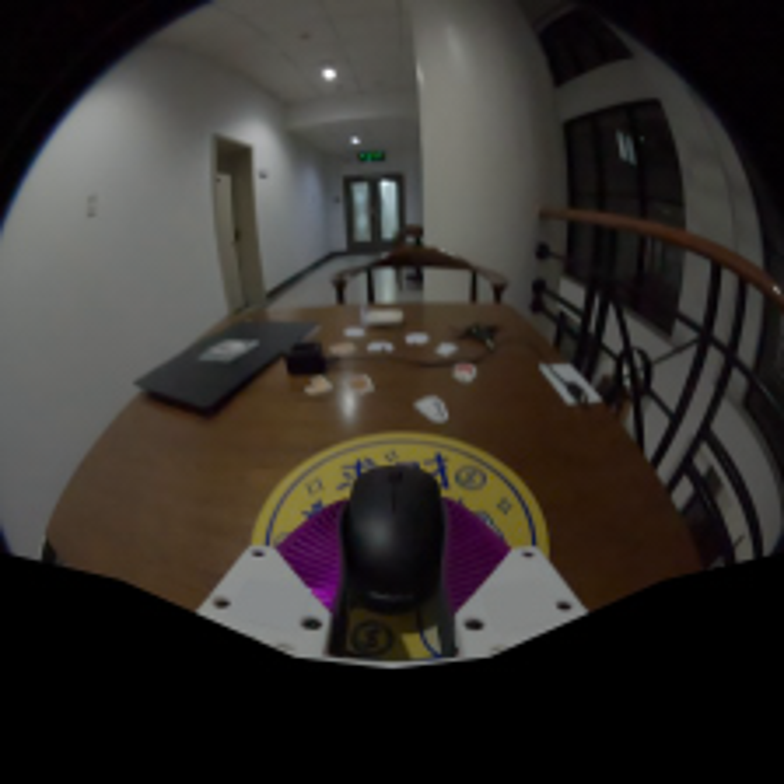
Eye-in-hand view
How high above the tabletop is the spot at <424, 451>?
0.00 metres
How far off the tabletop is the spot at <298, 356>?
0.03 metres
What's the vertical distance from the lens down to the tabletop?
0.20 metres
